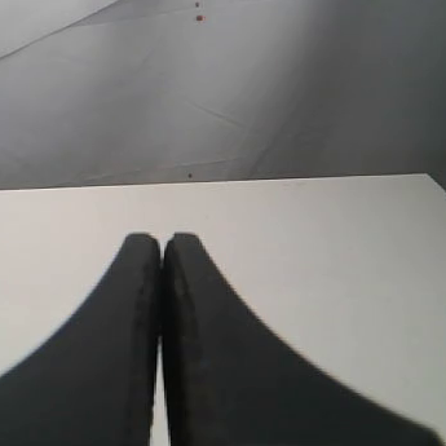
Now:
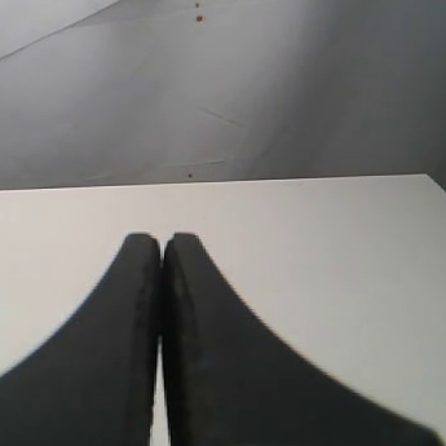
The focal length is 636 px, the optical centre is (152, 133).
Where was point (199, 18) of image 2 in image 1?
[199, 18]
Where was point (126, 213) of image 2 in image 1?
[124, 214]
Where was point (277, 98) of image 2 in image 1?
[277, 98]
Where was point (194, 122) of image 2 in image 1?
[194, 121]
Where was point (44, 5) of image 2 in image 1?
[44, 5]
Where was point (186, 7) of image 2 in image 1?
[186, 6]
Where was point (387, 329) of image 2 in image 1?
[385, 328]
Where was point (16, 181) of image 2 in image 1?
[16, 181]
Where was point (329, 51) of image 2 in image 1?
[328, 50]
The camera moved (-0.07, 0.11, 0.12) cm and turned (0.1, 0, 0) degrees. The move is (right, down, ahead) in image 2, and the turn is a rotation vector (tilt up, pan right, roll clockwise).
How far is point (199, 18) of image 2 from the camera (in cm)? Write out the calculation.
In image 1: (199, 18)
Lens distortion: small
Corrected for the turn = (199, 18) rotated by (-0.1, 0, 0) degrees = (199, 19)
Parallax in y = 19 - 18 = 1 px, too small to triangulate
Depth ≈ 92.6 cm
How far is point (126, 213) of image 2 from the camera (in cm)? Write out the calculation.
In image 1: (124, 214)
Lens distortion: small
Corrected for the turn = (124, 214) rotated by (-0.1, 0, 0) degrees = (124, 215)
Parallax in x = 124 - 126 = -2 px, too small to triangulate
Depth ≈ 65.4 cm
